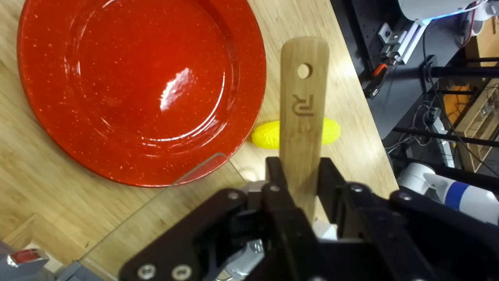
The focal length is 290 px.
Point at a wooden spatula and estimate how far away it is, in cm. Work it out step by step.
Position in the image: (303, 102)
Opposite edges: (280, 128), (322, 130)
Size in pixels = sqrt((322 - 280)**2 + (130 - 128)**2) = 42 px
Actual size ~ 2.3 cm
Distance from the camera = focal length * actual size / size in pixels = 290 * 2.3 / 42 = 15.9 cm
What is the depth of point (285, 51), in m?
0.143
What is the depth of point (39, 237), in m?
0.284
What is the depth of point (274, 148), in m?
0.405
